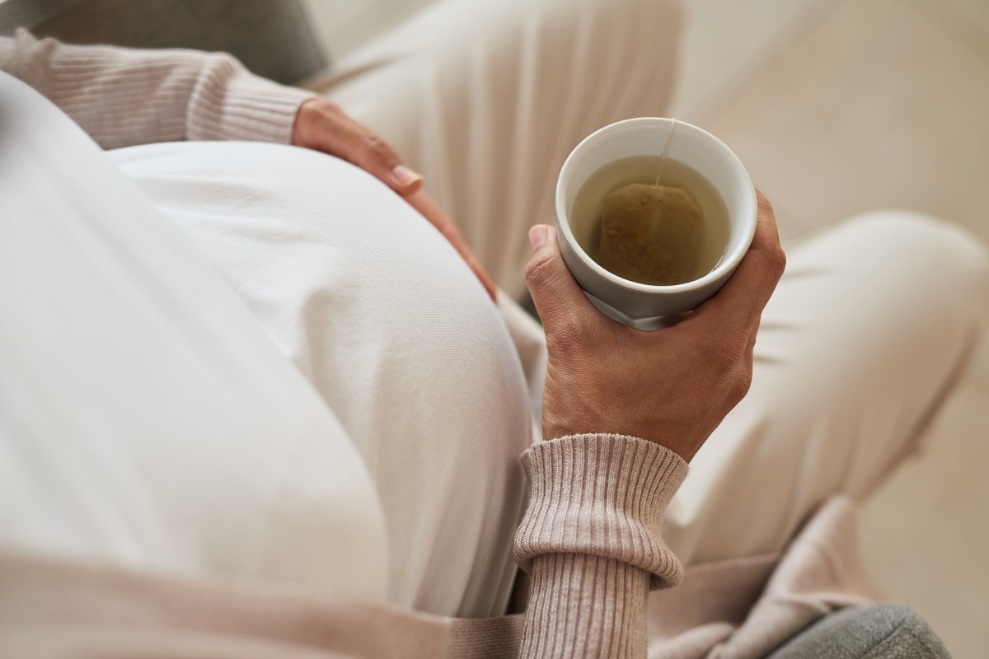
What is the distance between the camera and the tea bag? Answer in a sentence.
From the viewpoint of this photo, the tea bag is 0.412 m away.
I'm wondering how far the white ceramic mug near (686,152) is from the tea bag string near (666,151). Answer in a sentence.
As the crow flies, the tea bag string near (666,151) to the white ceramic mug near (686,152) is 0.009 m.
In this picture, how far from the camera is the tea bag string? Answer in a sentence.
Measured from the camera, the tea bag string is 0.402 m away.
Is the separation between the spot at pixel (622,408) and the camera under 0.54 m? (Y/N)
Y
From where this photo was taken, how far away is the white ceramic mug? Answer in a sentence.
The distance from the camera to the white ceramic mug is 0.401 m.
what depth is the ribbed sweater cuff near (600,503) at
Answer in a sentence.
In this image, the depth of the ribbed sweater cuff near (600,503) is roughly 0.410 m.
